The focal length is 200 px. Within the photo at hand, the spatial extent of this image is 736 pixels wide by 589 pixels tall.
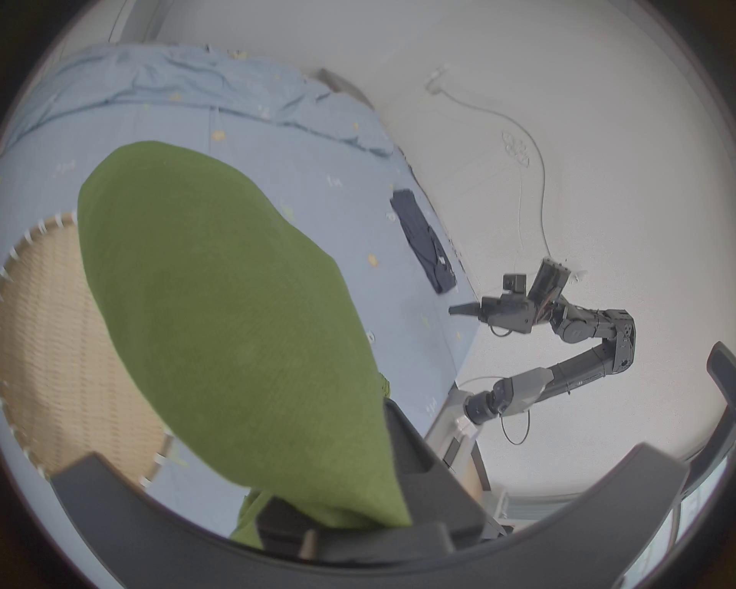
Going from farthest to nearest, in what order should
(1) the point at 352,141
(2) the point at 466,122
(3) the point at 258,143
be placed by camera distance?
1. (2) the point at 466,122
2. (1) the point at 352,141
3. (3) the point at 258,143

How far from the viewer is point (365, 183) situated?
1.988 feet

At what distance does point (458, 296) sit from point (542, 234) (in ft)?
1.797

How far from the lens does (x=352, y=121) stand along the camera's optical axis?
1.985 feet

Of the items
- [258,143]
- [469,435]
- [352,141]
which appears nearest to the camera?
[258,143]

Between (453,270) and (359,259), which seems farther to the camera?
(453,270)

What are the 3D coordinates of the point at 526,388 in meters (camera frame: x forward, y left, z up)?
(0.360, -0.369, -0.217)

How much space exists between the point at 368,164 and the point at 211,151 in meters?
0.564

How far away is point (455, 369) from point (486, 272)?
0.631 meters

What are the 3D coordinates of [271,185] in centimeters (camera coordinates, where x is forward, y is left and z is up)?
(34.6, 19.4, 22.0)

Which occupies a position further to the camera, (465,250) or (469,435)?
(465,250)

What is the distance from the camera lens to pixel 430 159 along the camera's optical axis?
99.4 cm

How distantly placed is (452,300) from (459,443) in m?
0.511

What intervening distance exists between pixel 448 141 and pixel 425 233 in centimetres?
66.6

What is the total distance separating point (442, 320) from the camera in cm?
64.2

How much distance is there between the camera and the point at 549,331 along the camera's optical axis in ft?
2.618

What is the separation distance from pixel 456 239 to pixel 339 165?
772 mm

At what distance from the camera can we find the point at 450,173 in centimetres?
95.2

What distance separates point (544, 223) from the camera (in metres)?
0.732

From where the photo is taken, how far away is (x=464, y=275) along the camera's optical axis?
3.230ft

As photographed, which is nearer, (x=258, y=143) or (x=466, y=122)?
(x=258, y=143)

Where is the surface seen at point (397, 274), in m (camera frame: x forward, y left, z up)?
(0.543, -0.082, 0.057)

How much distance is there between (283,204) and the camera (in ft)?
1.156
